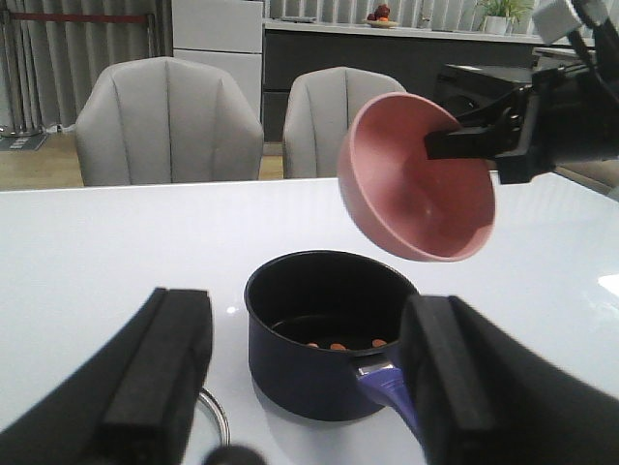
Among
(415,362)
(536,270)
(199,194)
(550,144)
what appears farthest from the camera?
(199,194)

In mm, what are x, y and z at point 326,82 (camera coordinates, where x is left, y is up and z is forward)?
(-48, 380, 1410)

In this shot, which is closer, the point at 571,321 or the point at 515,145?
the point at 515,145

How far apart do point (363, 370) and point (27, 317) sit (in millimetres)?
380

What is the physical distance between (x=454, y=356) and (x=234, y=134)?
1.26 metres

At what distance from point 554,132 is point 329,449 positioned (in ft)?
0.98

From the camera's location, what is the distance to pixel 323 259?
0.52 m

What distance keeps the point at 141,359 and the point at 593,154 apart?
1.050 ft

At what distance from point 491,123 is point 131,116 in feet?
3.59

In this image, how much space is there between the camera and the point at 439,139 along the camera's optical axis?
0.37m

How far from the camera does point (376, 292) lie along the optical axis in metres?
0.50

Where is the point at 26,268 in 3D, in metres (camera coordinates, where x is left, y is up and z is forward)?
(0.361, -0.073, 0.608)

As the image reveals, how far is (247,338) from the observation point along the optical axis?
0.51 meters

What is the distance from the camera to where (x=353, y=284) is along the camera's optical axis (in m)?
0.52

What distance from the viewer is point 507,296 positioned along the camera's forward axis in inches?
24.66

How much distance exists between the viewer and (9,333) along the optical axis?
49.7 cm

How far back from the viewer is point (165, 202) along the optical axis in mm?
826

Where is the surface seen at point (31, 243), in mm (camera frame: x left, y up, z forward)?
(389, -45, 667)

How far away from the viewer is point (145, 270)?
623 millimetres

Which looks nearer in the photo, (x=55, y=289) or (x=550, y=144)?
(x=550, y=144)

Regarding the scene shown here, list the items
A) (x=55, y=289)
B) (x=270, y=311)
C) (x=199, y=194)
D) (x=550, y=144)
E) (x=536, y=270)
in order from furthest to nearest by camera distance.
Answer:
(x=199, y=194), (x=536, y=270), (x=55, y=289), (x=270, y=311), (x=550, y=144)

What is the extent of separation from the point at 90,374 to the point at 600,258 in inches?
32.77
